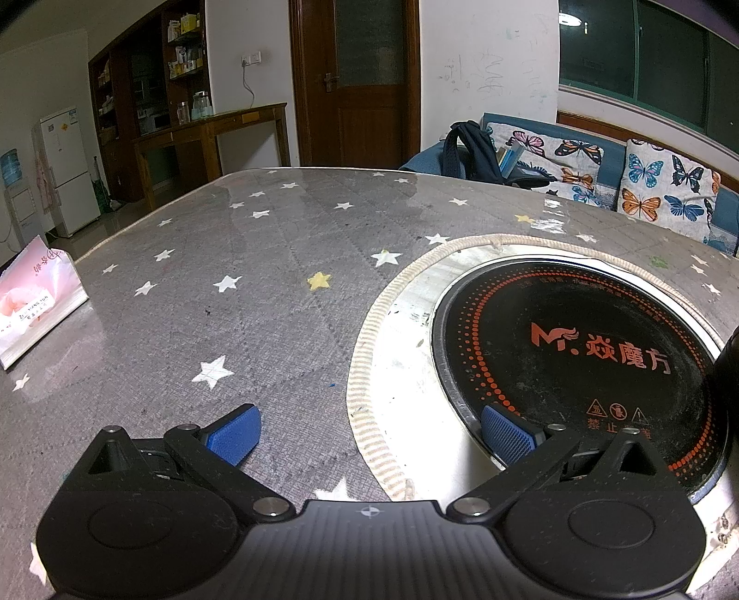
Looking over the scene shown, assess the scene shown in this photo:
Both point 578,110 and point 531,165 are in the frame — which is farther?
point 578,110

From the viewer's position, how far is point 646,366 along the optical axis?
6.55 inches

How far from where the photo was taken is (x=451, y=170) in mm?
1058

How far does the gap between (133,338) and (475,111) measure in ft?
6.255

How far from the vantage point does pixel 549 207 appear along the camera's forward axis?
0.373 meters

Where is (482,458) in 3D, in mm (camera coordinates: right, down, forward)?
(48, 57, 134)

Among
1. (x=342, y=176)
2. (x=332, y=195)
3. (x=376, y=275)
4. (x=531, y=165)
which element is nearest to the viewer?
(x=376, y=275)

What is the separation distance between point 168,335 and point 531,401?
0.725 feet

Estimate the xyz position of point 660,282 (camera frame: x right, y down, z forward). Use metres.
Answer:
(0.275, -0.041, 0.238)

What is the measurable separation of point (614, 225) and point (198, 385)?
0.467m

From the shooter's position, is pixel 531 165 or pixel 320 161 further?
pixel 320 161

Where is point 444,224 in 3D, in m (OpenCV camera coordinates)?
(0.071, -0.099, 0.319)

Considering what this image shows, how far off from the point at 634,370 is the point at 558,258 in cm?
13.7

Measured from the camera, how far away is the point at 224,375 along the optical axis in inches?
6.73

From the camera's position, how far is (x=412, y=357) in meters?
0.184

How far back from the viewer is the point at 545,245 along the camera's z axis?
0.288 metres

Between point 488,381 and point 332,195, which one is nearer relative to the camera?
point 488,381

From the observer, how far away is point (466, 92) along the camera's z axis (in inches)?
57.96

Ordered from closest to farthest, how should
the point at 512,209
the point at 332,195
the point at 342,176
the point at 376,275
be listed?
the point at 376,275 → the point at 512,209 → the point at 332,195 → the point at 342,176

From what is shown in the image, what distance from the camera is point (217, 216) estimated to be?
37.0 centimetres

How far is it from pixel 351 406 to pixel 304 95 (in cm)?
225.5

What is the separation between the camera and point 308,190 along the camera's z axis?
0.425 m

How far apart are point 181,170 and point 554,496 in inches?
129.77
